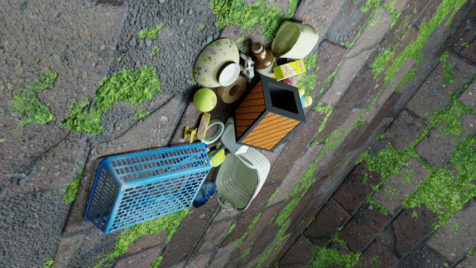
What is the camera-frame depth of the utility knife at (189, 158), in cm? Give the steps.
Edges: (174, 160), (207, 155)
True size across the view ≈ 11.2 cm
Size in pixels = √((207 - 174)² + (160 - 155)²) = 33 px
Focal length ≈ 340 px
Depth = focal length × true size / size in pixels = 340 × 11.2 / 33 = 115.4 cm
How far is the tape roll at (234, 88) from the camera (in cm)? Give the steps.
Edges: (219, 97), (246, 81)
True size across the view ≈ 9.7 cm
Size in pixels = √((246 - 219)² + (97 - 81)²) = 31 px
Depth = focal length × true size / size in pixels = 340 × 9.7 / 31 = 106.4 cm
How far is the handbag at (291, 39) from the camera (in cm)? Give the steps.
Edges: (273, 39), (318, 39)
True size across the view ≈ 13.8 cm
Size in pixels = 318 - 273 = 45 px
Depth = focal length × true size / size in pixels = 340 × 13.8 / 45 = 104.3 cm
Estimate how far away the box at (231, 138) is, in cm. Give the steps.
Edges: (228, 118), (245, 152)
True size across the view ≈ 12.8 cm
Size in pixels = √((245 - 228)² + (152 - 118)²) = 38 px
Depth = focal length × true size / size in pixels = 340 × 12.8 / 38 = 114.5 cm
